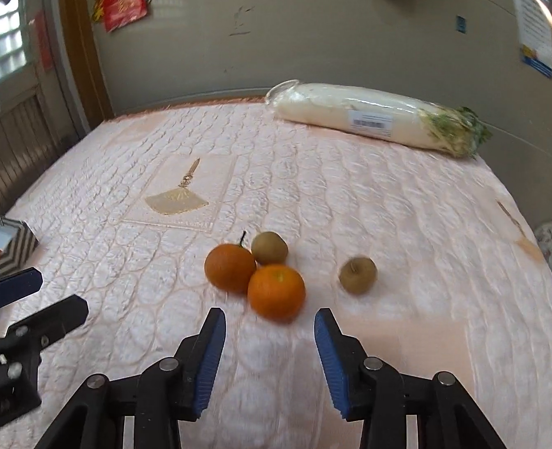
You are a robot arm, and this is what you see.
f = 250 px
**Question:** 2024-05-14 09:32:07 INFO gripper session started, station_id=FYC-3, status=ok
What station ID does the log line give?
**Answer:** FYC-3

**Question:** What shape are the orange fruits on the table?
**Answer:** Round

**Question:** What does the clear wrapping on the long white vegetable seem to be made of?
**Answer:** Plastic

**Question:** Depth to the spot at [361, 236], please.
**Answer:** 19.5 centimeters

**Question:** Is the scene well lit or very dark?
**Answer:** Well lit

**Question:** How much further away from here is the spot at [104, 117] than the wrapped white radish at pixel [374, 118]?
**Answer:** 34.1 centimeters

